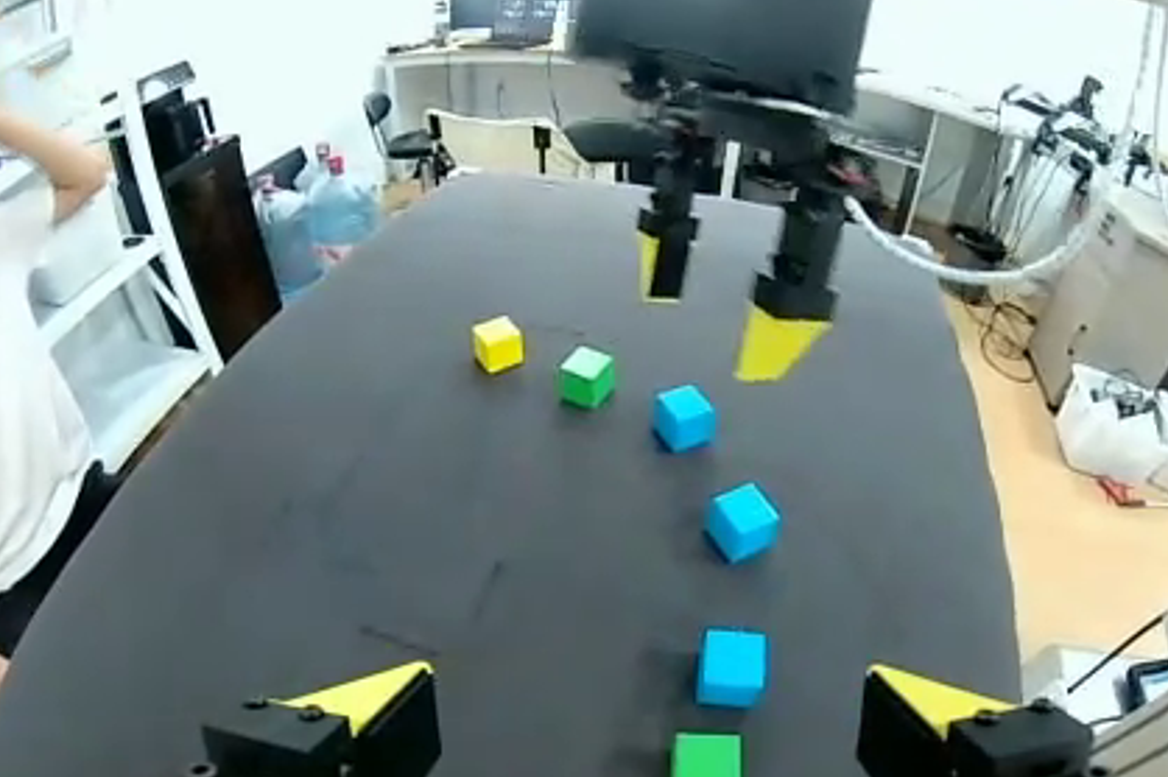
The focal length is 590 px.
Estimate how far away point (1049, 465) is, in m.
1.523
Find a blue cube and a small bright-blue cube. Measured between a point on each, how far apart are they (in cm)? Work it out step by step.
Blue cube: pixel (736, 655), depth ≈ 27.9 cm
Small bright-blue cube: pixel (741, 515), depth ≈ 33.9 cm
Difference in the image plane ≈ 6.6 cm
Depth difference = 33.9 − 27.9 = 6.0 cm
Distance = √(difference in the image plane² + depth difference²) = √(6.6² + 6.0²) = 8.9 cm
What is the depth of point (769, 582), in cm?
34.4
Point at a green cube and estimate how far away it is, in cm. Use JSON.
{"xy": [705, 761], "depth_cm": 24.1}
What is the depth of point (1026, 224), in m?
2.067
